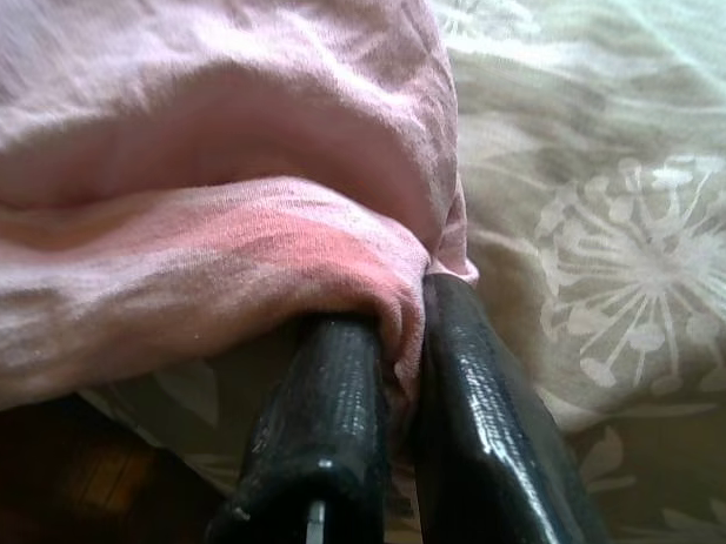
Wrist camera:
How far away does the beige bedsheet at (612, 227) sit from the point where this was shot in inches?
Around 5.8 in
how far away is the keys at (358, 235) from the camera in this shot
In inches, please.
Can't see any keys
